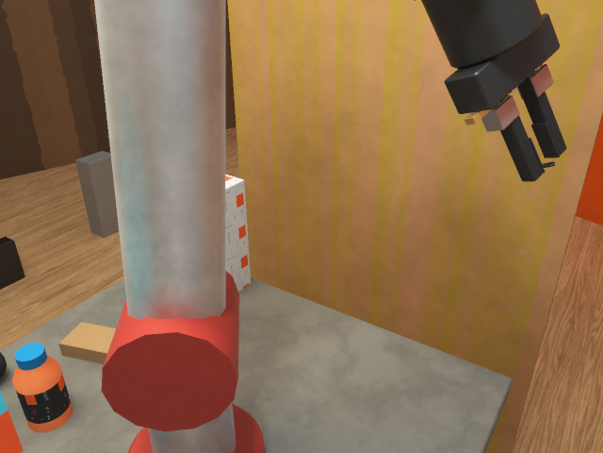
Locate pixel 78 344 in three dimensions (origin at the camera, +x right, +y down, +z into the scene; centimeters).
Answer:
(-30.1, 16.0, 71.7)

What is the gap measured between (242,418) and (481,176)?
509mm

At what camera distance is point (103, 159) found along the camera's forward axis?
8.876ft

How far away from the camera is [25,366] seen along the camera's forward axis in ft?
1.91

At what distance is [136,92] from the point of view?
1.107ft

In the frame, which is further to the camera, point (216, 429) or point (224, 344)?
point (216, 429)

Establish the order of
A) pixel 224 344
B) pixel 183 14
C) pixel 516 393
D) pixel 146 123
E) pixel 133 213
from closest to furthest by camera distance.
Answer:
pixel 183 14
pixel 146 123
pixel 133 213
pixel 224 344
pixel 516 393

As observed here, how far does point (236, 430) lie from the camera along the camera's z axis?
57.1 centimetres

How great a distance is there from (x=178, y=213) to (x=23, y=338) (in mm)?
525

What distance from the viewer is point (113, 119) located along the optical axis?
357 mm

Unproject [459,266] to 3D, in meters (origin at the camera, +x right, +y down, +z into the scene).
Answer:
(0.275, 0.070, 0.899)

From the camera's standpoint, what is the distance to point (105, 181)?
2.75m

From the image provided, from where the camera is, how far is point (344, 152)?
93.9 centimetres

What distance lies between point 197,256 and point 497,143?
21.66 inches

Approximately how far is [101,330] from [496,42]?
2.060 ft

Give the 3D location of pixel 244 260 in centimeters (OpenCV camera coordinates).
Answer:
(-9.2, 5.4, 84.8)

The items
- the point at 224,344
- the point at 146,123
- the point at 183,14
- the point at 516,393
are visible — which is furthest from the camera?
the point at 516,393

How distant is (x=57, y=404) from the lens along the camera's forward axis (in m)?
0.61

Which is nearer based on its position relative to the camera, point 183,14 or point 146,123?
point 183,14

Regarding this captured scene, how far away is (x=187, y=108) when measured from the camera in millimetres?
348

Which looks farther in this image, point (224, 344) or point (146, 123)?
point (224, 344)

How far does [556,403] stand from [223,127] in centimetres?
181.7

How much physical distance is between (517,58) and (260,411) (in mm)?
482
